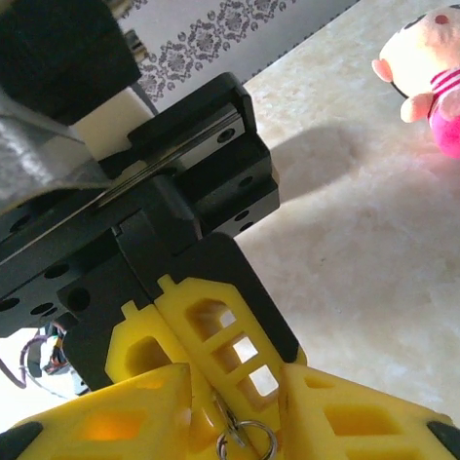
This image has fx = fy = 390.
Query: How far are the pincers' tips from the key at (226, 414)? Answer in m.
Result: 0.011m
